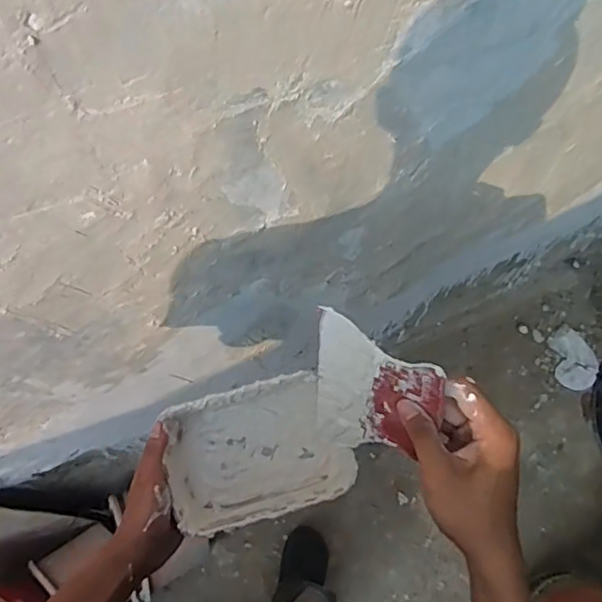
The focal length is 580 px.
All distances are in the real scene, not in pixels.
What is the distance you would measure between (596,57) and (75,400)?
83.0cm

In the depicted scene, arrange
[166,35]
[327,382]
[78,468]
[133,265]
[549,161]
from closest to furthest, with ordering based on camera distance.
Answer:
[166,35] < [327,382] < [133,265] < [549,161] < [78,468]

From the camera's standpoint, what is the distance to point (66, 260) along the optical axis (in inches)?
21.31

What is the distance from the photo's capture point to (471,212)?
3.100ft

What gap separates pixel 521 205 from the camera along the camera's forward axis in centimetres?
102.9

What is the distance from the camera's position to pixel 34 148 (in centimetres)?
40.6

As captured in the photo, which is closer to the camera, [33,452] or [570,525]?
[33,452]

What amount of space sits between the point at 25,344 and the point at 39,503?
2.357 feet

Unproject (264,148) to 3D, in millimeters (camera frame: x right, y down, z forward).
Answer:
(-33, -139, 528)

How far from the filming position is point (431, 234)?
0.940m

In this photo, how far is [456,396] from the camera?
1.312ft

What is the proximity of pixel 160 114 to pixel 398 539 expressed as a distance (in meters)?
1.389

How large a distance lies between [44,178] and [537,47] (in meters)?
0.491

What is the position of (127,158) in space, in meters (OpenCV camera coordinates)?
(-0.137, -0.113, 0.457)

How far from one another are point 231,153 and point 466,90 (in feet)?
0.875

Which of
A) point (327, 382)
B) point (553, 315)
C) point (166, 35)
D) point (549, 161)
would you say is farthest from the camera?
point (553, 315)

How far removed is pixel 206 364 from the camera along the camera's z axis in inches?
38.94

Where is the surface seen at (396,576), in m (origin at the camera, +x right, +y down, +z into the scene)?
(0.247, 0.715, 1.496)

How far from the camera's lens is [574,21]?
0.579 m

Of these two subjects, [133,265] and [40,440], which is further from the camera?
[40,440]

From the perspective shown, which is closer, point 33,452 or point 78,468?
point 33,452

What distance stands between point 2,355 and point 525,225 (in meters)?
0.951

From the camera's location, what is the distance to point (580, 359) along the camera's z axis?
5.379 ft
